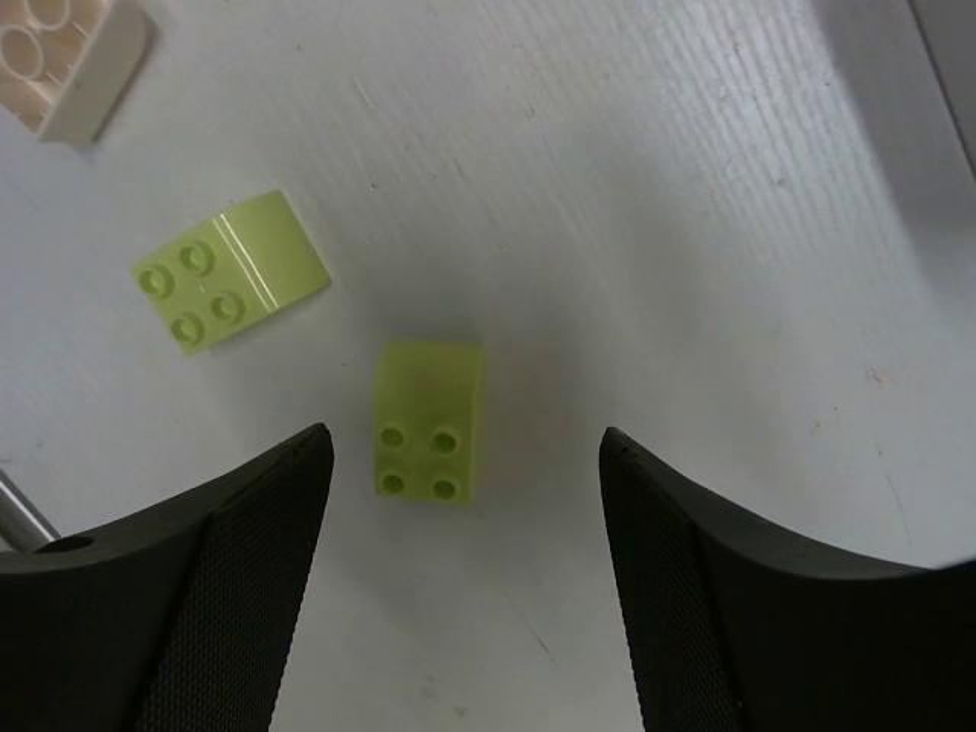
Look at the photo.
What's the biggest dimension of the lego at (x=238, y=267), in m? 0.050
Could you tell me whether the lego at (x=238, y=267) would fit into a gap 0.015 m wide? No.
